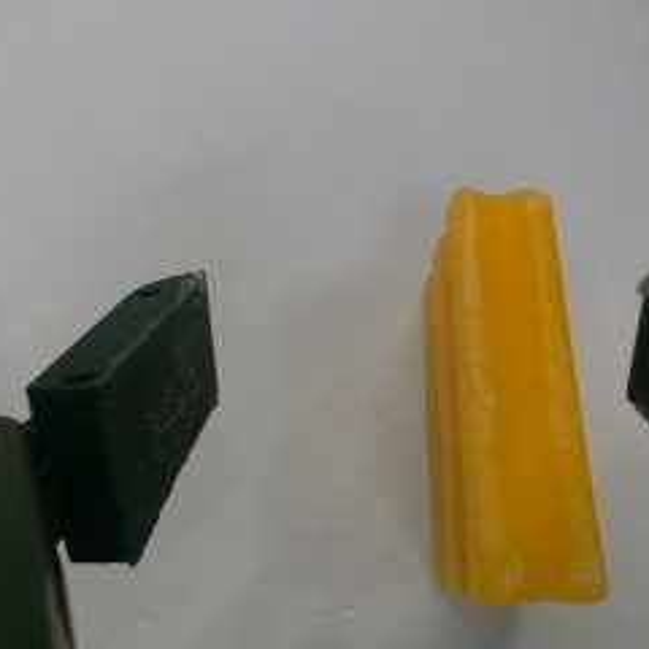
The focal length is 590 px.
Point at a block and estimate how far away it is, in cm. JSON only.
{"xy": [509, 406], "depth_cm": 14.4}
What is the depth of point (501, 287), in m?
0.156
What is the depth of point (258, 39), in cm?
27.2
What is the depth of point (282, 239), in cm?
23.4
